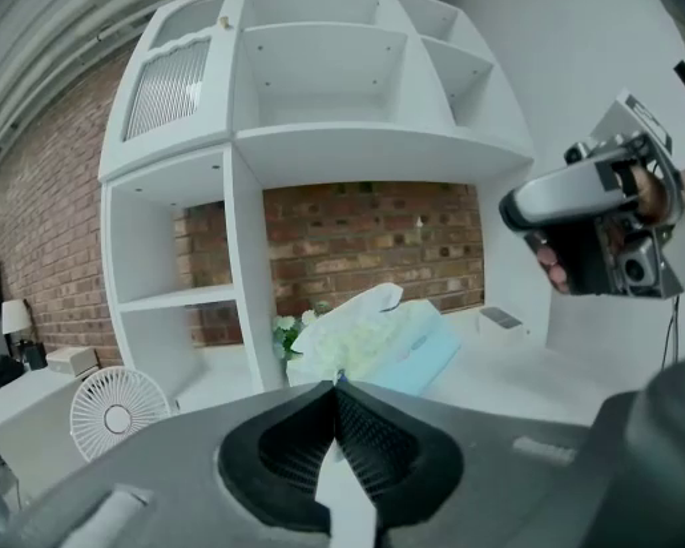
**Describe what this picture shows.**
A gripper camera looks towards a white shelving unit against a brick wall, with a pale blue and white item held near the jaws, a small fan on the left and another gripper device held by a hand on the right.

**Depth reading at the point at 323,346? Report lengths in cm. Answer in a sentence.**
The estimated depth of the point at 323,346 from the camera is 13.1 centimeters.

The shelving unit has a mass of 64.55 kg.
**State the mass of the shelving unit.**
The shelving unit has a mass of 64.55 kg.

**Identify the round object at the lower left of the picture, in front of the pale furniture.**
It is a small white fan.

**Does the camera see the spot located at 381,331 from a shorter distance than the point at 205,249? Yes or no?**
Yes.

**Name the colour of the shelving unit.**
White

